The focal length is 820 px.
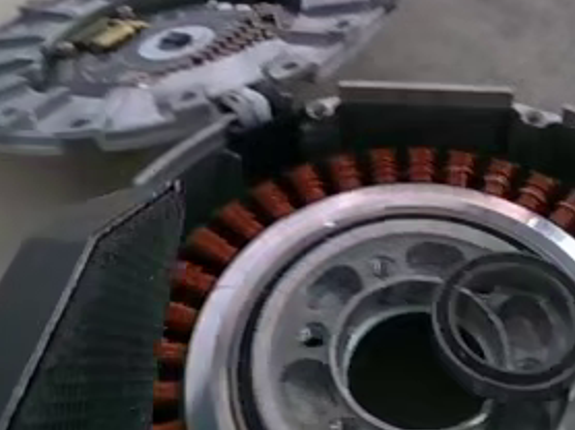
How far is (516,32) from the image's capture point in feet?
0.57

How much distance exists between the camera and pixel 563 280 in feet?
0.36

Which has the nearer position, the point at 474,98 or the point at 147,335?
the point at 147,335

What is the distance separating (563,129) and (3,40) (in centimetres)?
11.1

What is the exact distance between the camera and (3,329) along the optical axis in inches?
2.69

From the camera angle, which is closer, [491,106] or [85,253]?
[85,253]

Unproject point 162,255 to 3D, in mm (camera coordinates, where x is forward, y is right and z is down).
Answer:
(103, -15, 5)

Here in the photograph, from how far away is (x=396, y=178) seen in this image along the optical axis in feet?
0.43

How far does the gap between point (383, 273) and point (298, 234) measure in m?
0.01

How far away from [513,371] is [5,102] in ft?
0.33

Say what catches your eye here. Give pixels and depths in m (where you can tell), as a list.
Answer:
- small dark ring (511,327)
- slotted silver lid (166,40): 0.164 m

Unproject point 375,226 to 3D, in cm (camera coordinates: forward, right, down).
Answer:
(12.3, 1.3, 0.2)

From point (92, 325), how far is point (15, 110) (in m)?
0.08

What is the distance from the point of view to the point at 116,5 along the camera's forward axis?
0.589 feet

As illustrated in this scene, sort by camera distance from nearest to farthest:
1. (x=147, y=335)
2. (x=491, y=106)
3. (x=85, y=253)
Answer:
1. (x=85, y=253)
2. (x=147, y=335)
3. (x=491, y=106)

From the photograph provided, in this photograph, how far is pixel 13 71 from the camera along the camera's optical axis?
6.25 inches

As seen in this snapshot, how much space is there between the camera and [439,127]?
0.431ft

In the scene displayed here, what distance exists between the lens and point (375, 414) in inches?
4.34
